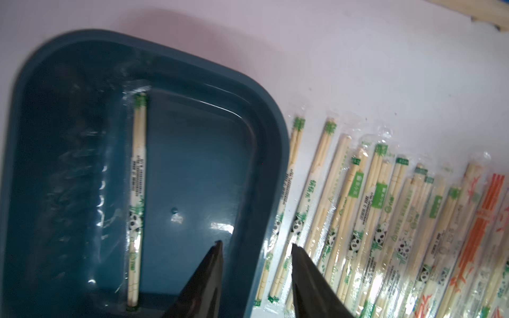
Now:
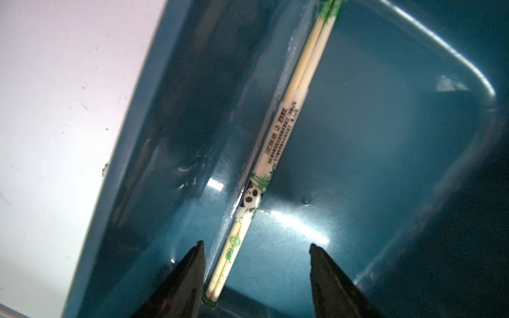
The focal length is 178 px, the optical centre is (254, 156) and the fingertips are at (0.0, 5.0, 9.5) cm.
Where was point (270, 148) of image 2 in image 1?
[134, 186]
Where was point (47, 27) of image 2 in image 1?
out of view
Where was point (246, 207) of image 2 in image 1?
[132, 229]
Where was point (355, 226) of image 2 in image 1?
[212, 220]
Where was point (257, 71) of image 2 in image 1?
[108, 145]
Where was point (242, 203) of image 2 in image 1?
[129, 227]
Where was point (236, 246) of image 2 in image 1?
[136, 258]
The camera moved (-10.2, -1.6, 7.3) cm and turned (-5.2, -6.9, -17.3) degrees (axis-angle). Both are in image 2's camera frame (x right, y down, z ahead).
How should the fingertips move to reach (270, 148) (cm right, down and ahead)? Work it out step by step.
Match in image 1: (134, 186)
Lens distortion: small
Without the rotation = (134, 186) rotated by (5.2, 6.9, 17.3) degrees = (162, 137)
Shift in x = 162 - 270 = -108 px
Pixels from centre = 162 - 254 = -92 px
Depth = (focal length · move right - pixels from centre · move ahead) / shift = (178 · (-10.2) - (-92) · 7.3) / (-108) = (-1815.6 - (-671.6)) / (-108) = -1144 / (-108) = 10.6 cm
Right of the camera = (x - centre x) · depth / focal length = (270 - 254) · 10.6 / 178 = 1.0 cm
Down from the camera = (y - centre y) · depth / focal length = (148 - 156) · 10.6 / 178 = -0.5 cm
From the fingertips = (right, down, depth) - fingertips = (1.0, -0.5, 10.6) - (0.0, 5.0, 9.5) = (1.0, -5.5, 1.1) cm
Would closing now pinch that exact spot? no
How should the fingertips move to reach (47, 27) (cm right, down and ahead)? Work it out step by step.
Match in image 1: out of view, so can't triangulate
Depth by eye ≈ 10.5 cm
Right of the camera ≈ -12.3 cm
Down from the camera ≈ -7.2 cm
From the fingertips = (right, down, depth) - fingertips = (-12.3, -7.2, 10.5) - (0.0, 5.0, 9.5) = (-12.3, -12.2, 1.0) cm
Would closing now pinch that exact spot? no
